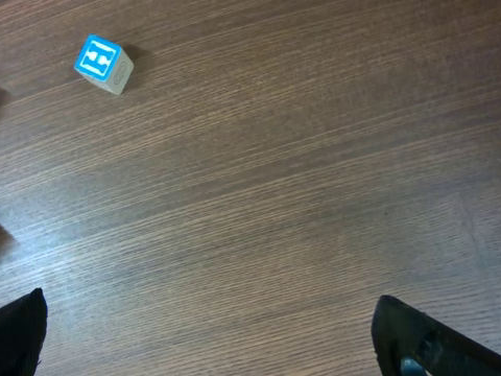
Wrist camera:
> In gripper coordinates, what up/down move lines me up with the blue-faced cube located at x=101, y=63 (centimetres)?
It's 5.0 cm up.
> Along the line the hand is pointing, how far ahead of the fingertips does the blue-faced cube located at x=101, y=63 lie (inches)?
That'd be 8.0 in.
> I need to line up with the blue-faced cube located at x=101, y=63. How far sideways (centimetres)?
8.5 cm to the left, more or less.
